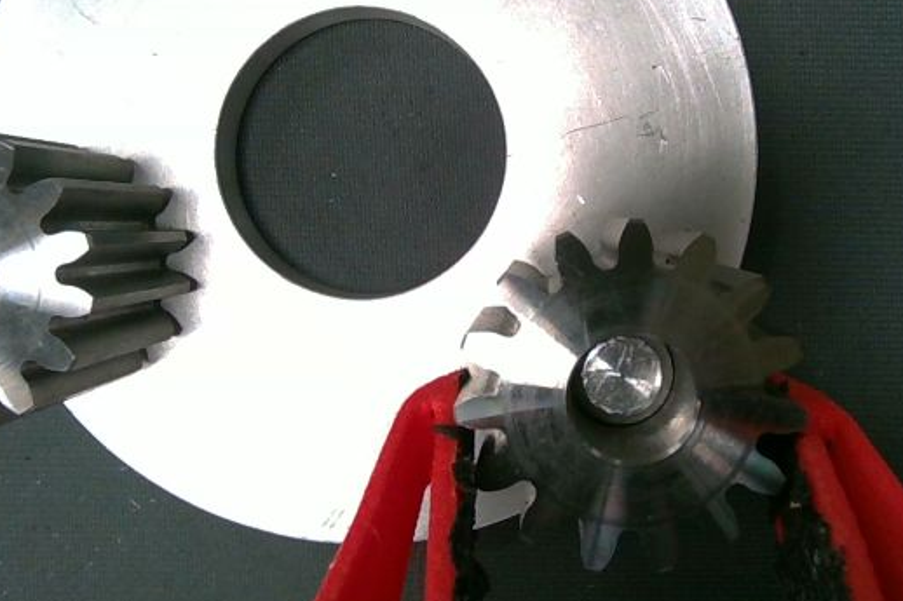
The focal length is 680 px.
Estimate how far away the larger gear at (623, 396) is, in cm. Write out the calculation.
Physical span ≈ 3.8 cm
Edge pixels: (480, 468), (755, 331)
Span in the image = √((755 - 480)² + (468 - 331)²) = 307 px
Distance = focal length × physical span / span in the image = 680 × 3.8 / 307 = 8.4 cm
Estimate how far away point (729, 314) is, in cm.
8.2
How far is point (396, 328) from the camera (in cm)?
12.0
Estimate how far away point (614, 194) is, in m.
0.12
